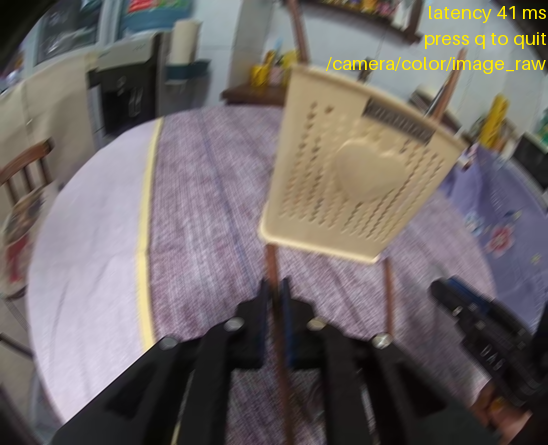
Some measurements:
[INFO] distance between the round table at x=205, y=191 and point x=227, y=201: 3.3 cm
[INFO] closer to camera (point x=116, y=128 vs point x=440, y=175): Point x=440, y=175
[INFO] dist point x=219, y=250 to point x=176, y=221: 5.6 cm
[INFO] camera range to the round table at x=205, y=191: 23.4 cm
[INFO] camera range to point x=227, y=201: 22.9 cm
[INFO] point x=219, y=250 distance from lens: 18.4 cm
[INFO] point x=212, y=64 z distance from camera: 61.9 cm
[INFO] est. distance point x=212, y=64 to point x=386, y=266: 89.1 cm
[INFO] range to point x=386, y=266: 20.7 cm
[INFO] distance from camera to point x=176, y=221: 19.4 cm
